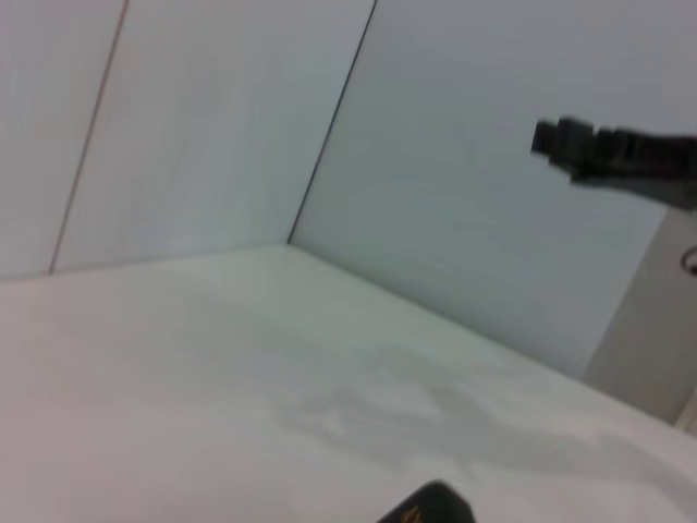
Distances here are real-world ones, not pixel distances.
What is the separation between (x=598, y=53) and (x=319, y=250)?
0.393 m

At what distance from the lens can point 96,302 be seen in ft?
1.583

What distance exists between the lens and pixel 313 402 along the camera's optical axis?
0.458 m

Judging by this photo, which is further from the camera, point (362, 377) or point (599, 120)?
point (599, 120)

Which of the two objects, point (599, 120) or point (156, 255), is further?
point (599, 120)

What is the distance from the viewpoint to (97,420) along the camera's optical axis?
0.347 m

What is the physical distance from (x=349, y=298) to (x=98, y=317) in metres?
0.327

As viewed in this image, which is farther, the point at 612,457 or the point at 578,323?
the point at 578,323

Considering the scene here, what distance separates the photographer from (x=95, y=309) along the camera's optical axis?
0.470 meters

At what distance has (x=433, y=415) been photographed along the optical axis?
0.514 meters

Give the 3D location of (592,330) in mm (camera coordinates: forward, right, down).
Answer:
(770, 290, 76)

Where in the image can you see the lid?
(431, 506)

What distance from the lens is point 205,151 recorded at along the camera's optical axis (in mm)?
618

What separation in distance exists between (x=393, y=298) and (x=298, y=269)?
12.4cm

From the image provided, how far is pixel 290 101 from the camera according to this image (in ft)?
2.349

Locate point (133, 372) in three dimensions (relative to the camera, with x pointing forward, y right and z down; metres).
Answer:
(0.407, -0.127, 0.065)

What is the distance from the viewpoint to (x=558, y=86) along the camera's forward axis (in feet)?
2.464

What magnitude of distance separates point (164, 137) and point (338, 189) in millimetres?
312
